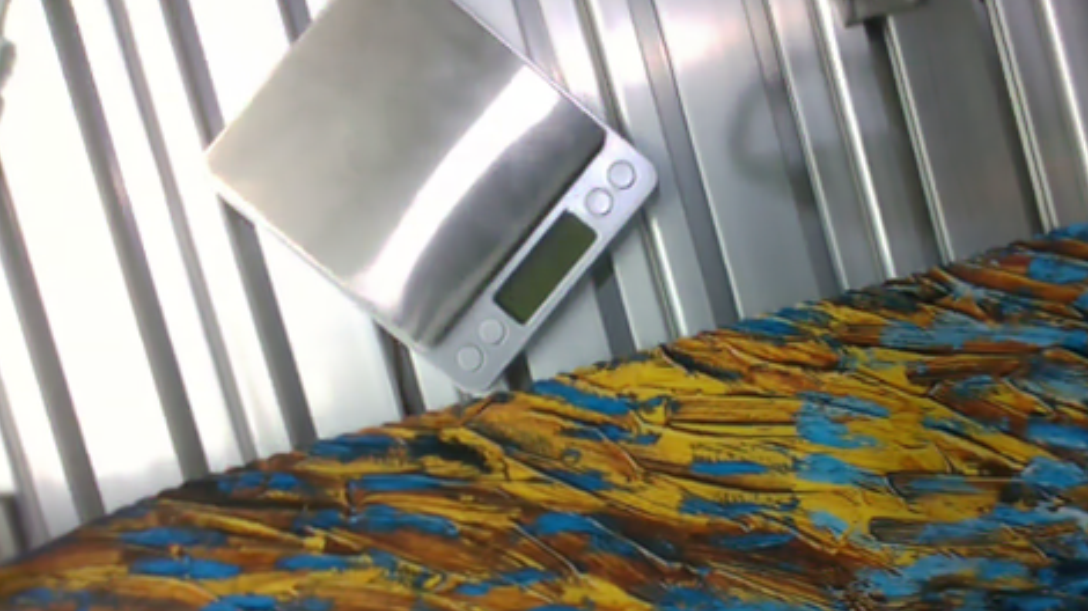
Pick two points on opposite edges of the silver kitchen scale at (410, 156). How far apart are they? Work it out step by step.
Actual size: about 12.2 cm
Opposite edges: (287, 56), (571, 287)
Apparent size = sqrt((571 - 287)^2 + (287 - 56)^2) = 366 px
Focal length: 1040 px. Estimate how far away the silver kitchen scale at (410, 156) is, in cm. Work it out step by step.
Depth = focal length * actual size / apparent size = 1040 * 12.2 / 366 = 34.7 cm
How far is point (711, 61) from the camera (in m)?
0.38
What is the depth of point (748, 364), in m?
0.38
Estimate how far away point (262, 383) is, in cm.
37.3
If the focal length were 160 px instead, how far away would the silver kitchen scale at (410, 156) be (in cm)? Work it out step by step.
Depth = focal length * actual size / apparent size = 160 * 12.2 / 366 = 5.3 cm
